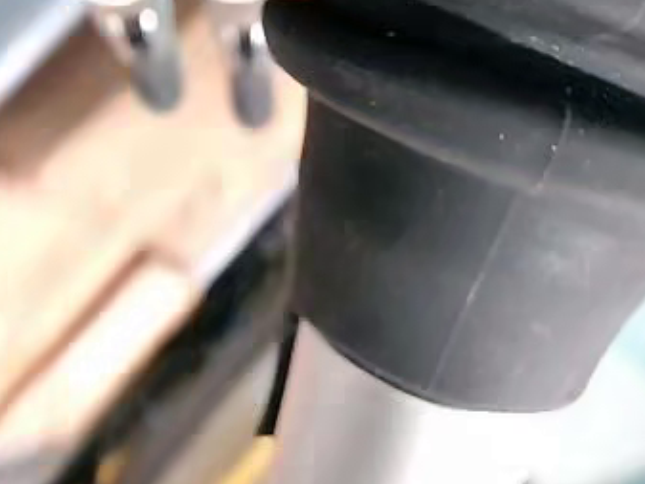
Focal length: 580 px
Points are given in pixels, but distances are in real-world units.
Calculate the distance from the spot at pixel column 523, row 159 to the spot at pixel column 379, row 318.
~3.7 cm
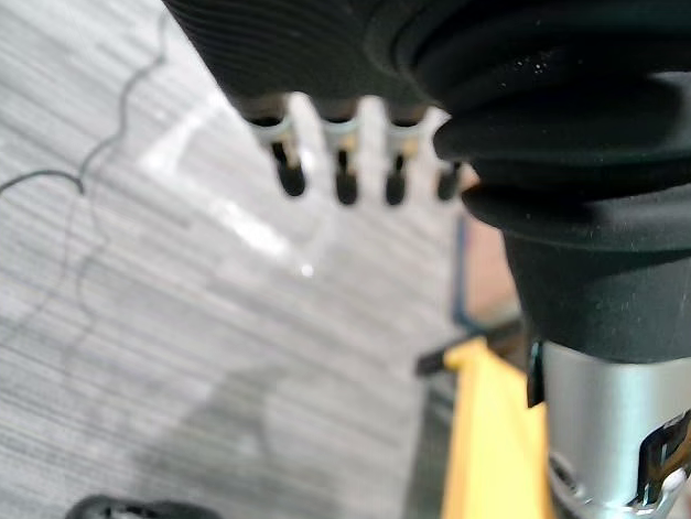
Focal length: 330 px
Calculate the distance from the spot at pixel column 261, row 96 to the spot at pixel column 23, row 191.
~60.7 cm
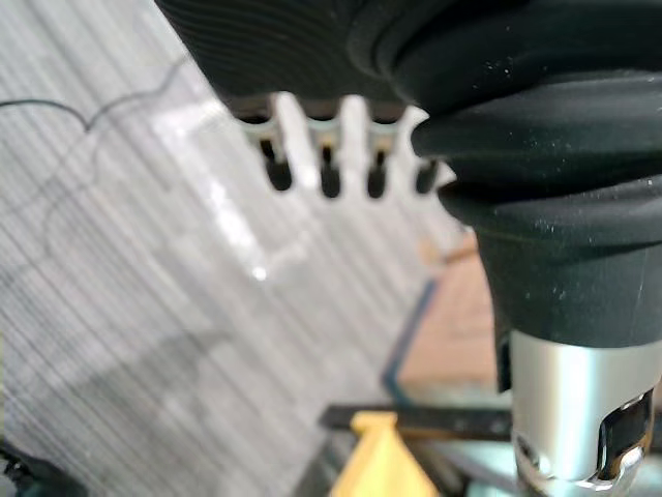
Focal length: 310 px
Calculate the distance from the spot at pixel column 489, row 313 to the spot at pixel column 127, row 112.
~82.6 cm
